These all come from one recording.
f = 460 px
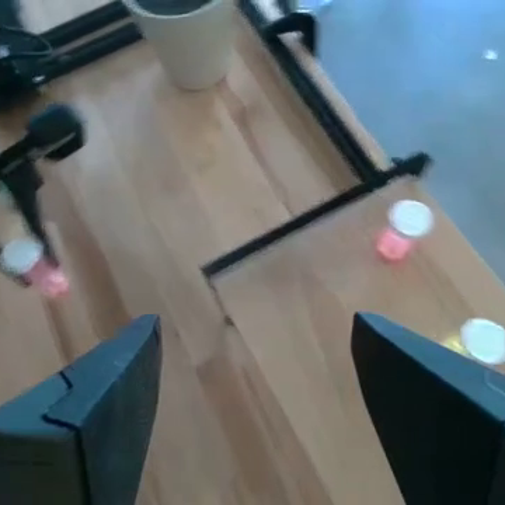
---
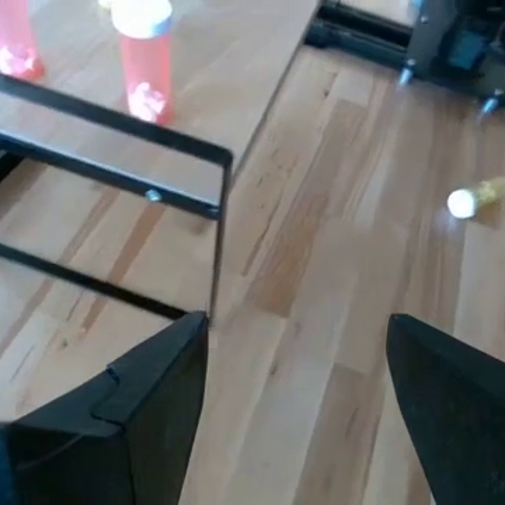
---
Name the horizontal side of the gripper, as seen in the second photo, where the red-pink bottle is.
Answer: left
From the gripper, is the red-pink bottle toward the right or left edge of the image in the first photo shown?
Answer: right
